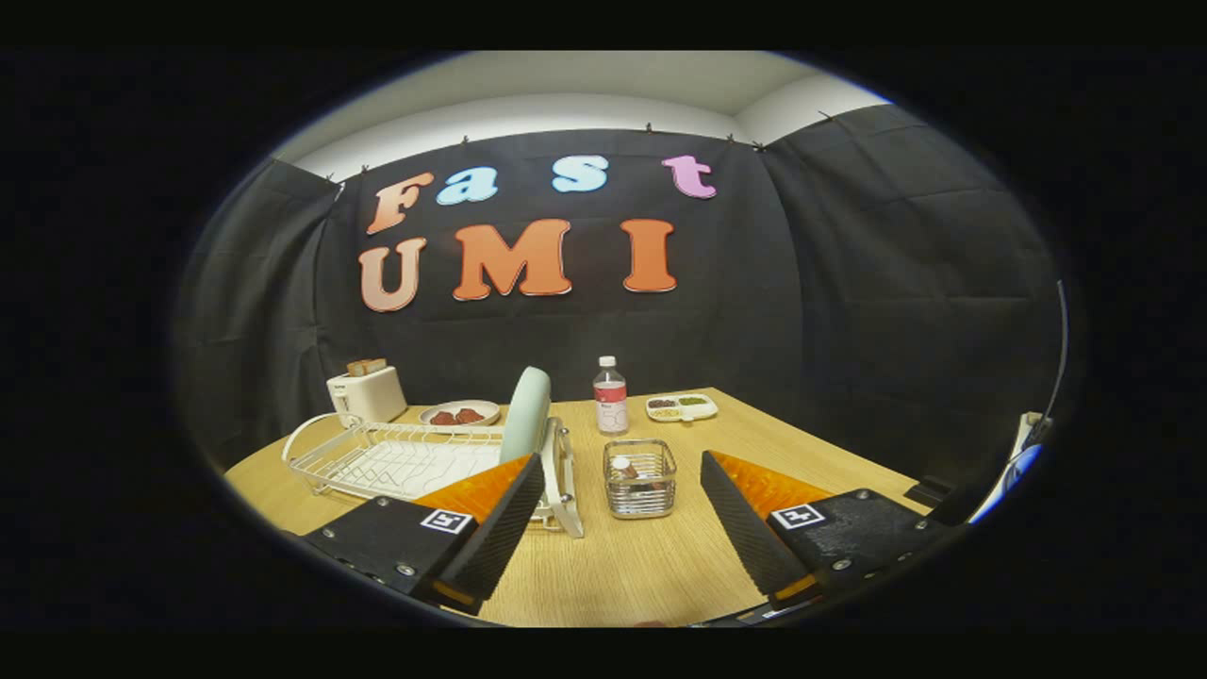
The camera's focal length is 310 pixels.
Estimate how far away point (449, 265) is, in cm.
79.2
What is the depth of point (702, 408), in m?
0.670
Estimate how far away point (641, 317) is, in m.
0.867
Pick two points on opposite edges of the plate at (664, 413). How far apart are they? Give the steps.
Physical span ≈ 16.5 cm
Edge pixels: (646, 407), (717, 407)
Apparent span = 717 - 646 = 71 px
